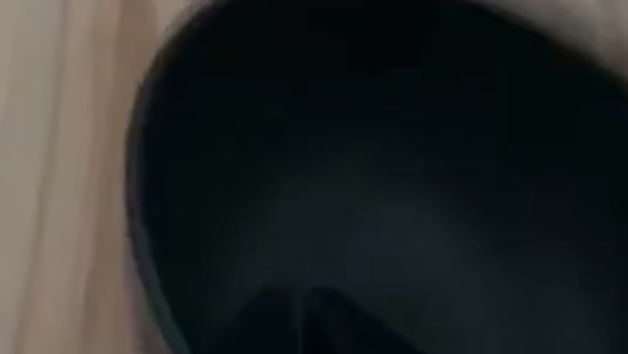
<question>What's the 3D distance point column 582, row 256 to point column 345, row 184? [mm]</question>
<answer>~67 millimetres</answer>
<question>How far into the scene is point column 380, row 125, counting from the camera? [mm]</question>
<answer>~220 millimetres</answer>
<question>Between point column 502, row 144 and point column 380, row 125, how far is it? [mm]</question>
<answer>~35 millimetres</answer>
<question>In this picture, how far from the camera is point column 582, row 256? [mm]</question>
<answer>~212 millimetres</answer>
